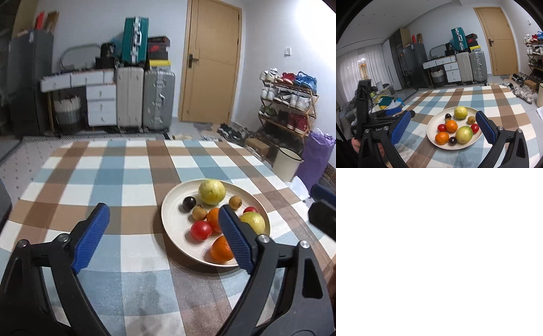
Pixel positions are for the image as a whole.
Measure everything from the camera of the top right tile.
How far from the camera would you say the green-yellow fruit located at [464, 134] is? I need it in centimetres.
About 18.2 centimetres.
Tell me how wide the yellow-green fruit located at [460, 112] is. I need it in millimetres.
Around 54 millimetres, I'd say.
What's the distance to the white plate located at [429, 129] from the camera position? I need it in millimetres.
About 263 millimetres.
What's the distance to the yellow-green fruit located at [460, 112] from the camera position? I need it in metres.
0.282 metres, roughly.
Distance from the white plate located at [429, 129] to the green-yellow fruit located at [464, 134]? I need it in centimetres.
The distance is about 13.7 centimetres.
